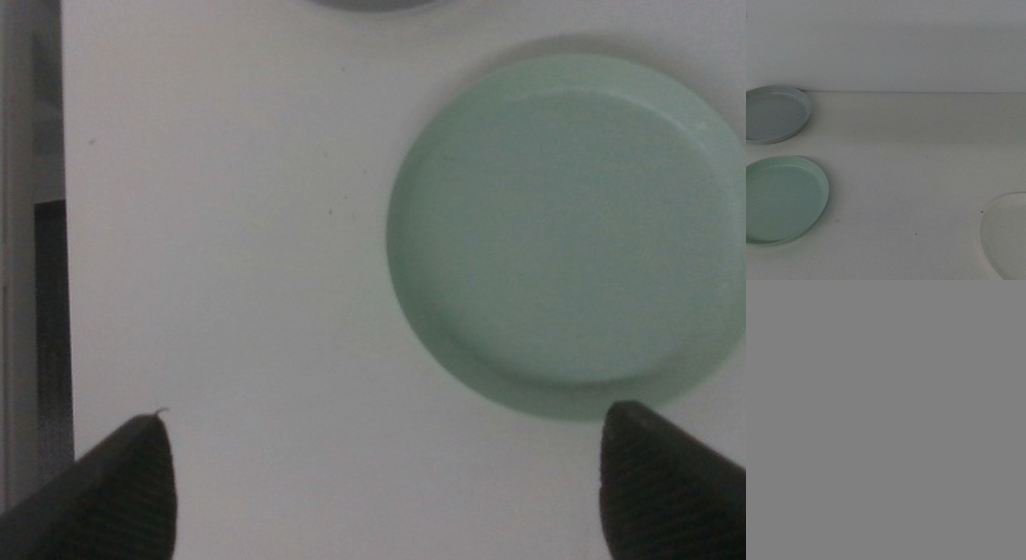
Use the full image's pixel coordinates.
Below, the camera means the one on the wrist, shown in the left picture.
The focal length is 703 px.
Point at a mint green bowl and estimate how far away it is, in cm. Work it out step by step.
Position in the image: (580, 234)
Opposite edges: (428, 125), (729, 351)
Span in the image = sqrt((729 - 428)**2 + (351 - 125)**2) = 376 px
Physical span ~ 19.1 cm
Distance = focal length * physical span / span in the image = 703 * 19.1 / 376 = 35.7 cm
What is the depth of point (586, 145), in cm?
37.8
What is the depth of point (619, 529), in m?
0.112
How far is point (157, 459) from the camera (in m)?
0.110
